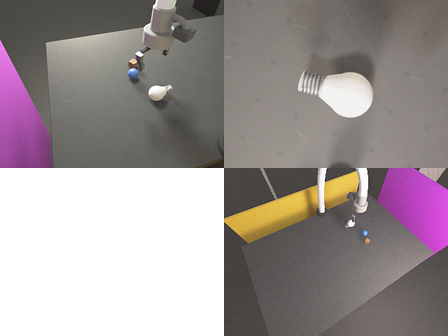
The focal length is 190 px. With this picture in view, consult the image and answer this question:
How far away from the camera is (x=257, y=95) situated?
245 mm

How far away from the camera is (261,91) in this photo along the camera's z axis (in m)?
0.244

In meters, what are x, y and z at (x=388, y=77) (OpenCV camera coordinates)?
(0.066, -0.008, 0.238)

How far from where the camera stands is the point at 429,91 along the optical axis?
9.32 inches

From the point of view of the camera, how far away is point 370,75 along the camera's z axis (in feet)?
0.781

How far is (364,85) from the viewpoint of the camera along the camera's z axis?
0.647 feet

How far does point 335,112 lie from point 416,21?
15.0cm

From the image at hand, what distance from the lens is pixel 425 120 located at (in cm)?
23.9

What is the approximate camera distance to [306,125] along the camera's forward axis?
0.245m

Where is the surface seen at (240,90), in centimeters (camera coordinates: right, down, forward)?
(-12.0, 0.9, 24.5)

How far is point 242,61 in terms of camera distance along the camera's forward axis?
24.3cm

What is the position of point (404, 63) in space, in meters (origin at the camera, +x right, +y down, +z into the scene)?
(0.086, -0.025, 0.236)

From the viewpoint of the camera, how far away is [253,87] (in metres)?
0.244
